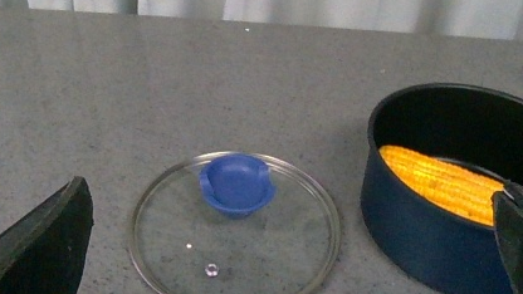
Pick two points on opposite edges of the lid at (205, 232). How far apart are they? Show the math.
Real span ≈ 16.6 cm
Opposite edges: (131, 227), (339, 243)
Apparent span = √((339 − 131)² + (243 − 227)²) = 209 px
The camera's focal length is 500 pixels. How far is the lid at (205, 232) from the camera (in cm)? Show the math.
Depth = focal length × real span ÷ apparent span = 500 × 16.6 ÷ 209 = 39.7 cm
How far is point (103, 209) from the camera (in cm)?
42.5
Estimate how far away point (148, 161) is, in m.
0.48
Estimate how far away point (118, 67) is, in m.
0.63
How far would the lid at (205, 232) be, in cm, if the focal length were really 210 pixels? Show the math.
Depth = focal length × real span ÷ apparent span = 210 × 16.6 ÷ 209 = 16.7 cm
